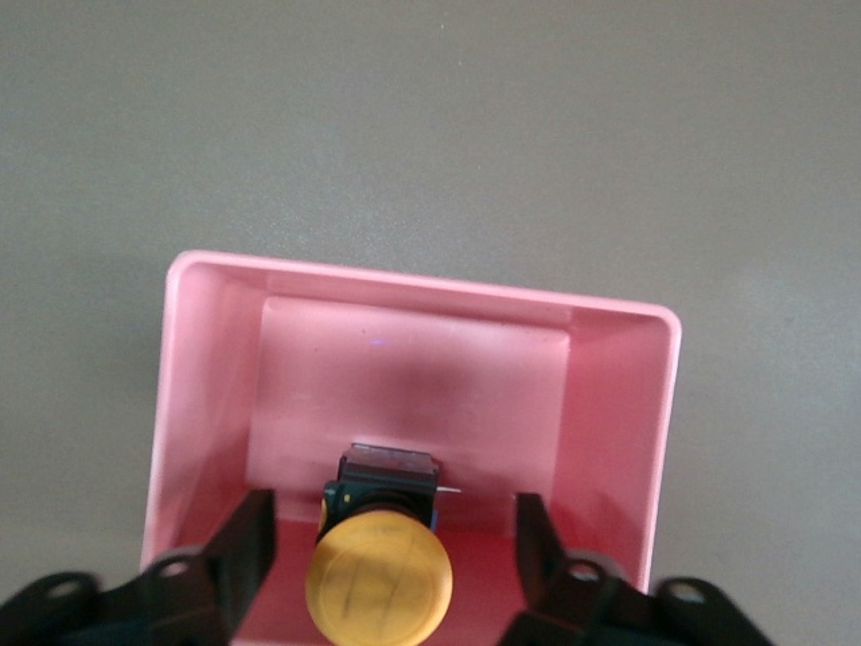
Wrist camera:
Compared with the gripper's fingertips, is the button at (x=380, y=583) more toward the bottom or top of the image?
Bottom

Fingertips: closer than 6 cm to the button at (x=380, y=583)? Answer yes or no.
Yes

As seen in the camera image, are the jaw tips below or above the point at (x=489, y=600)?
Above

